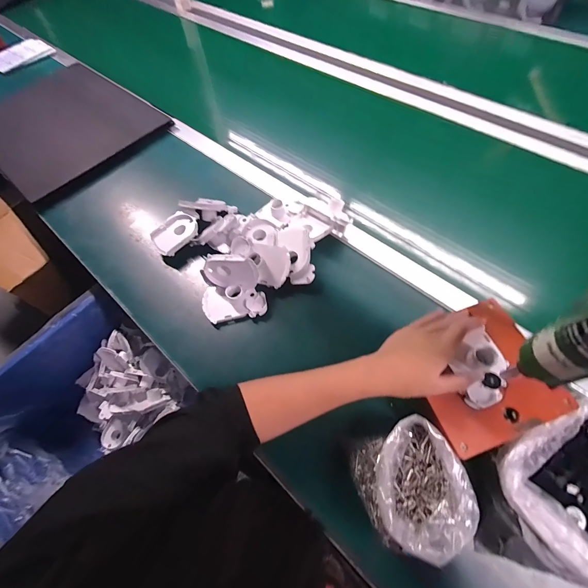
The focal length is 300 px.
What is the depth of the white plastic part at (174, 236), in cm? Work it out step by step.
Opposite edges: (156, 249), (194, 216)
Real span ≈ 9.3 cm
Span in the image = sqrt((194 - 156)^2 + (249 - 216)^2) = 50 px
Depth = focal length * real span / span in the image = 300 * 9.3 / 50 = 55.8 cm
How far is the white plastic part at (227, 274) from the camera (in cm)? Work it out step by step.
Opposite edges: (202, 272), (259, 272)
Real span ≈ 9.2 cm
Span in the image = 259 - 202 = 57 px
Depth = focal length * real span / span in the image = 300 * 9.2 / 57 = 48.4 cm
